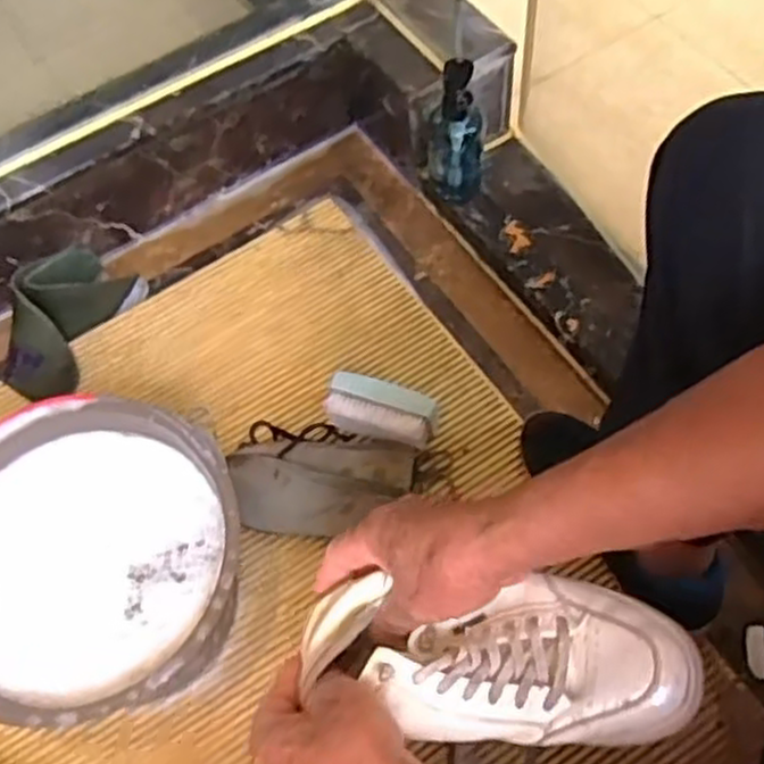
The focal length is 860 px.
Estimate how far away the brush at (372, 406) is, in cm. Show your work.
Opposite edges: (325, 395), (436, 424)
Actual size across the view: about 11.9 cm
Size in the image = sqrt((436 - 325)^2 + (424 - 395)^2) = 115 px
Distance = focal length * actual size / size in the image = 860 * 11.9 / 115 = 89.0 cm
